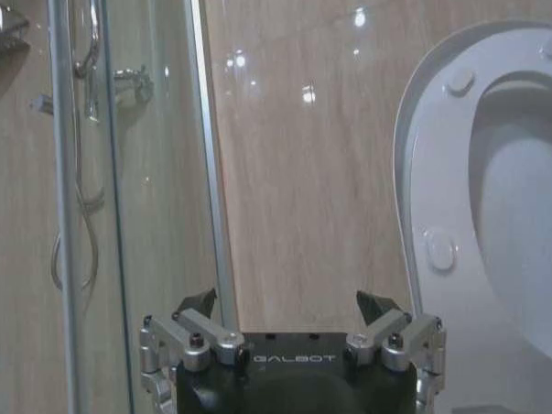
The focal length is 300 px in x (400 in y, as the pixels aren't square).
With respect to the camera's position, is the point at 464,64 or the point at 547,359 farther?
the point at 464,64

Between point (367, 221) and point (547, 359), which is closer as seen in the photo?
point (547, 359)

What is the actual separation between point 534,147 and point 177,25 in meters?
0.812

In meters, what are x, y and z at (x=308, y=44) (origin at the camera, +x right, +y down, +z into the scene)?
(0.090, -0.343, 0.835)

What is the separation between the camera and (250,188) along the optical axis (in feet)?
2.707

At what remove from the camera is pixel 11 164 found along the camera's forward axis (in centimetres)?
102.1

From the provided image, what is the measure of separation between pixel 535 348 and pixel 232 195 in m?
0.665

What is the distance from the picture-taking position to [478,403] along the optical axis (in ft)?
1.129

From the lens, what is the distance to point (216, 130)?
0.863 m

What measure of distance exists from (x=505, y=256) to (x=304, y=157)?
0.472 meters

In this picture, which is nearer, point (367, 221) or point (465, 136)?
point (465, 136)

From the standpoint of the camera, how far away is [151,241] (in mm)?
553

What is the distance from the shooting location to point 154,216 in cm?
56.8

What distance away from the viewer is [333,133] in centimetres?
79.0

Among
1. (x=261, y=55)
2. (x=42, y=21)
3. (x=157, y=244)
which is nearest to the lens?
(x=157, y=244)

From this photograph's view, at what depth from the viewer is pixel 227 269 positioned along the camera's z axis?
798mm

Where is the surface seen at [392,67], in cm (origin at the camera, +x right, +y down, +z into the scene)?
(30.1, -27.3, 77.3)

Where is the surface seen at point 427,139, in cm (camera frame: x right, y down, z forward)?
(23.0, -7.7, 45.2)

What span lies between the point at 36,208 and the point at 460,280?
118.6cm

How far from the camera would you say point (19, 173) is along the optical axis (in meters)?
1.006

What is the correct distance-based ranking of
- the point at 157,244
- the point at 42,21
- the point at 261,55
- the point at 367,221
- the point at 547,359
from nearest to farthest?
the point at 547,359, the point at 157,244, the point at 367,221, the point at 261,55, the point at 42,21

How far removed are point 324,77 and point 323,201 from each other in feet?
0.854

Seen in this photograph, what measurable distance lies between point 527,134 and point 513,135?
1.9 cm
